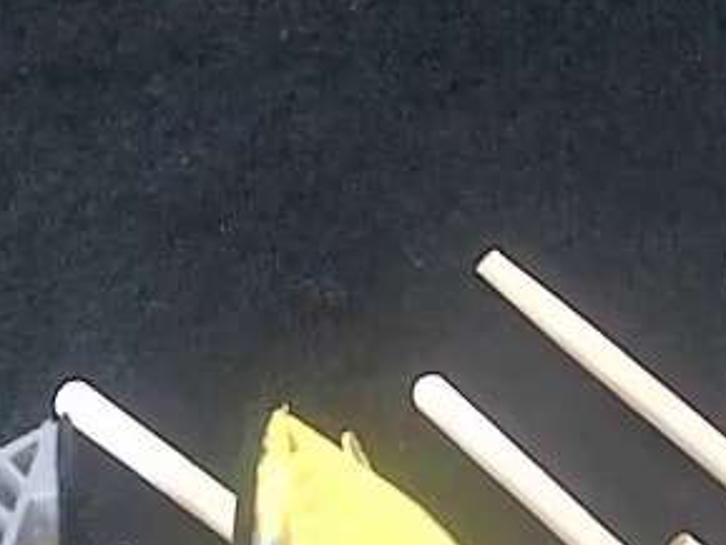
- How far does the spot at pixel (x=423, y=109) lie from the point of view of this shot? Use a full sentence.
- The spot at pixel (x=423, y=109) appears at a camera distance of 18.5 centimetres.
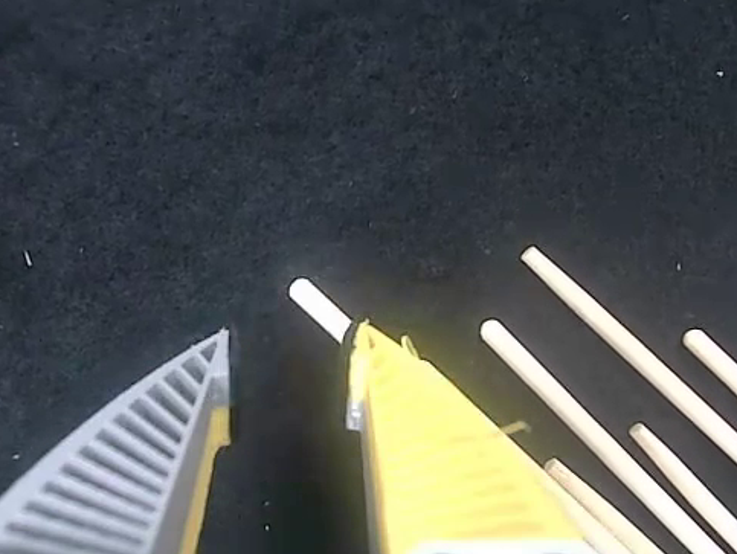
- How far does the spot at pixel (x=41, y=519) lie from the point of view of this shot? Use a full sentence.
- The spot at pixel (x=41, y=519) appears at a camera distance of 8.0 centimetres.
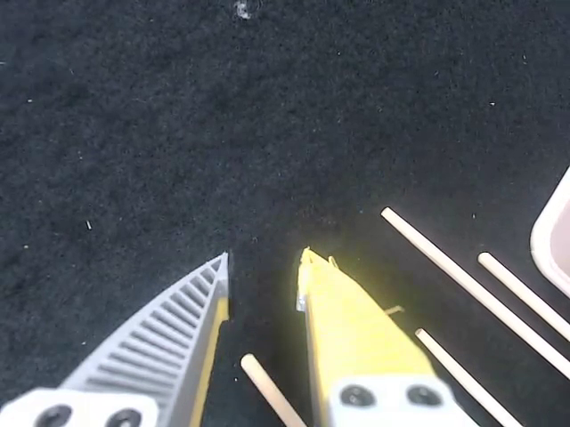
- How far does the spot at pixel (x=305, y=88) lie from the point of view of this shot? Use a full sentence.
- The spot at pixel (x=305, y=88) appears at a camera distance of 18.6 centimetres.
